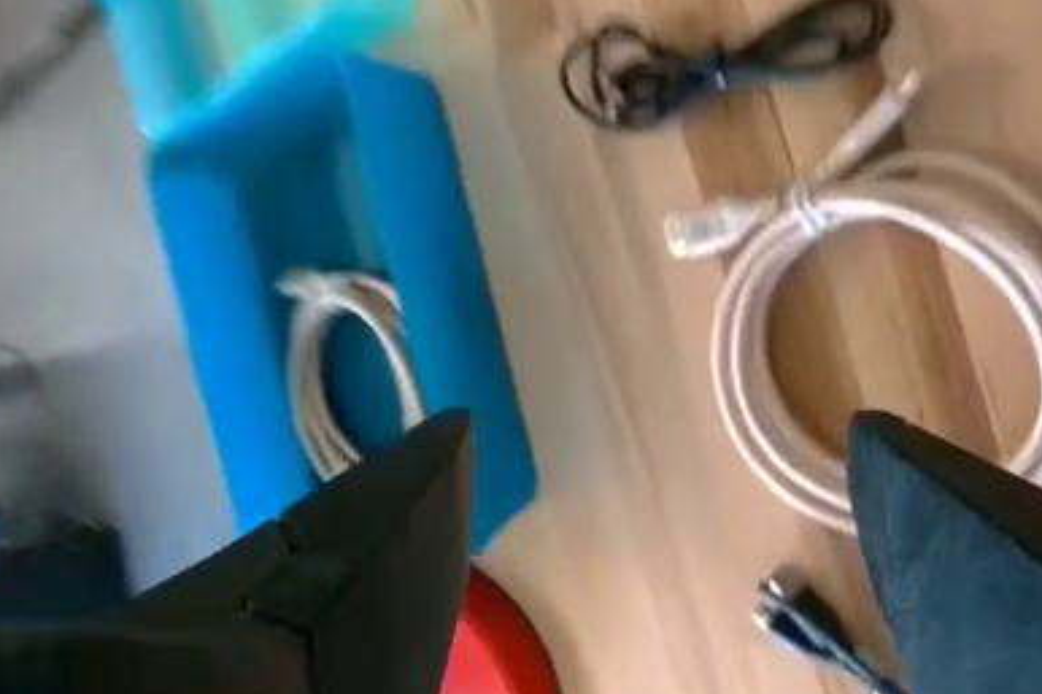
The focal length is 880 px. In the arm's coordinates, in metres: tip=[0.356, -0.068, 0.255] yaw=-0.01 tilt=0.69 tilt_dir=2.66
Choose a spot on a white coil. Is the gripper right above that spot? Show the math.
White coil: at (900, 336)
Going straight down, the gripper lands at: (1019, 337)
Gap right in the image ~ -0.046 m
Gap up in the image ~ -0.003 m
Image right, in the arm's axes = (cos(yaw), sin(yaw)) = (cos(-0.01), sin(-0.01)) = (1.000, -0.010)
Image up, in the arm's axes = (-sin(yaw), cos(yaw)) = (0.010, 1.000)
Move = gap right * image right + gap up * image up = -0.046 * (1.000, -0.010) + (-0.003) * (0.010, 1.000) = (-0.046, -0.003) m
Target = tip + move = (0.356, -0.068) + (-0.046, -0.003) = (0.310, -0.071) m
Distance to move = sqrt((-0.046)**2 + (-0.003)**2) = 0.046 m
Lined up (within 0.02 m)? 0.046 >= 0.02, so no
